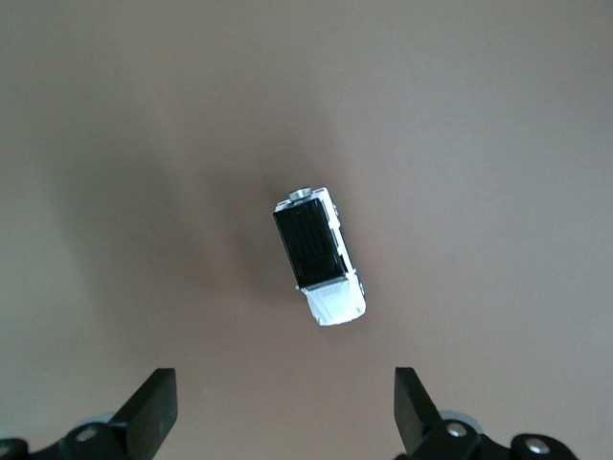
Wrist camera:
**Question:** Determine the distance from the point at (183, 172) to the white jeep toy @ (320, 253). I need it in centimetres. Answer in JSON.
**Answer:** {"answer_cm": 17}

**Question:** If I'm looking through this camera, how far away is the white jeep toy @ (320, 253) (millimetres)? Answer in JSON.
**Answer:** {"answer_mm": 307}

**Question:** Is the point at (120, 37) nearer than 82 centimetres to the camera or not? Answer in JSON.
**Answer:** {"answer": true}

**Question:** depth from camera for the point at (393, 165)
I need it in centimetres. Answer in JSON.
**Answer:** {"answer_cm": 33}

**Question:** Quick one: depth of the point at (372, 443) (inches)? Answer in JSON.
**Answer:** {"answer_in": 15}

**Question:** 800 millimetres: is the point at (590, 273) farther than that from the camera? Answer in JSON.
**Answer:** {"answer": false}

